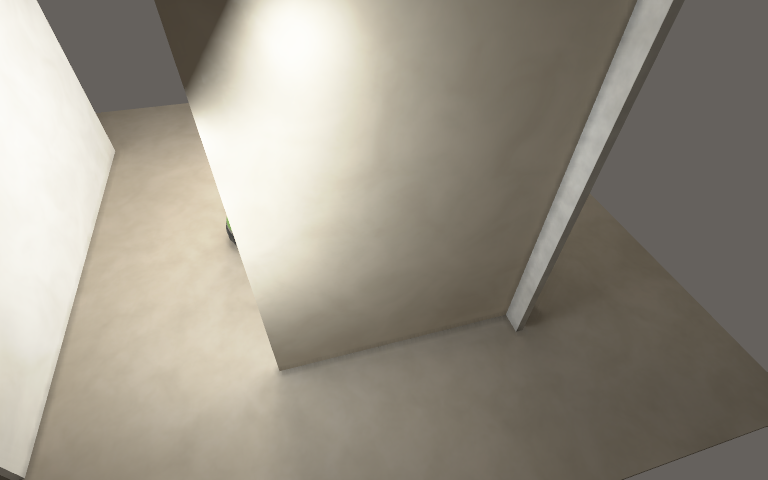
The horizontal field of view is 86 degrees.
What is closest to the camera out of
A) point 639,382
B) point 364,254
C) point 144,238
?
point 364,254

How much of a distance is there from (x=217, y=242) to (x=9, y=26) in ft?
6.645

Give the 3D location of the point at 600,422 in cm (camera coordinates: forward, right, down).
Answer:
(249.3, 131.2, 110.6)

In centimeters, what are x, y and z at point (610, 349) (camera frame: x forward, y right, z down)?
(284.1, 156.4, 75.6)

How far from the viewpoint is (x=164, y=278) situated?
3.176 metres

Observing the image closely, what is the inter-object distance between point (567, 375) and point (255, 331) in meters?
2.123

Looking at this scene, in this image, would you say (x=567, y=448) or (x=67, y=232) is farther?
(x=67, y=232)

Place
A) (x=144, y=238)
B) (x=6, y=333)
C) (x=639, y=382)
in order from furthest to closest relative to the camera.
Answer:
(x=144, y=238) → (x=639, y=382) → (x=6, y=333)

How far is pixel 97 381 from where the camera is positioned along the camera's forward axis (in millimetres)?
2595

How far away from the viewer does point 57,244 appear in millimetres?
2943

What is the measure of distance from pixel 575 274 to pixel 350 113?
2.547 metres

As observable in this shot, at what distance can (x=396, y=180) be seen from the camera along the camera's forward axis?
181.7cm

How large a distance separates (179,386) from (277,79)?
6.938 feet

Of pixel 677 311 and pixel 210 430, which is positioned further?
pixel 677 311

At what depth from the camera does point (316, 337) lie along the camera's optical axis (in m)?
2.517

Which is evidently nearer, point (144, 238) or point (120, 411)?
point (120, 411)

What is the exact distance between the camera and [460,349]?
9.230 ft

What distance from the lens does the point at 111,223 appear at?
3.581m

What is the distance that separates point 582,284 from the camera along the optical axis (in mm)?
3235

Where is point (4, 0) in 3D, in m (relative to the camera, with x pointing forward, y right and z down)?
(2.873, -2.649, -1.672)

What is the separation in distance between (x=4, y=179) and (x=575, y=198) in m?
3.313

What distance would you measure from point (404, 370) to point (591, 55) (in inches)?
79.98

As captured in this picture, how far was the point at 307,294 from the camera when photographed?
2.200 metres
